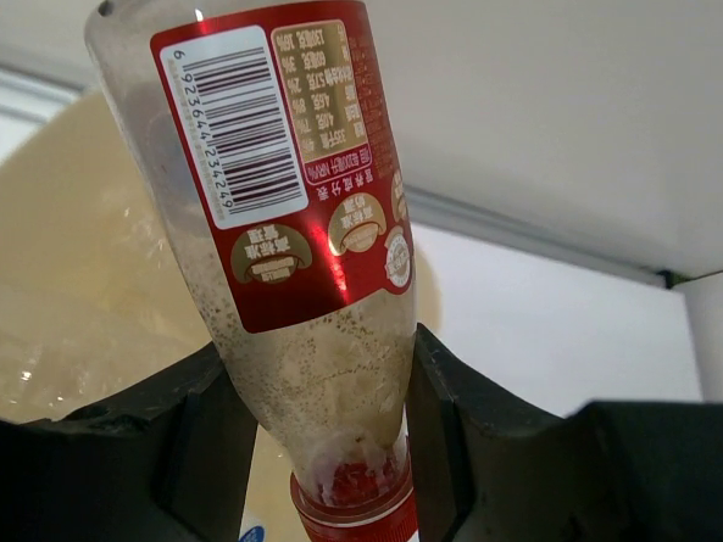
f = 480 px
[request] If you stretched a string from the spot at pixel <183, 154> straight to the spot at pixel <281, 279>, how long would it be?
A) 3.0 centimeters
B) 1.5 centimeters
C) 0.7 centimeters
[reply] A)
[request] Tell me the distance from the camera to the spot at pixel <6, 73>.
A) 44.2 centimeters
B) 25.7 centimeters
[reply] A)
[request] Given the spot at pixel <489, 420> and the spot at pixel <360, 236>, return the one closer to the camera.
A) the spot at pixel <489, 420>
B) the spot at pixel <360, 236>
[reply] A)
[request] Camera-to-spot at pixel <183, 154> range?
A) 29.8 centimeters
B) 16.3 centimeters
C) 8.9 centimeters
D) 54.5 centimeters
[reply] C)
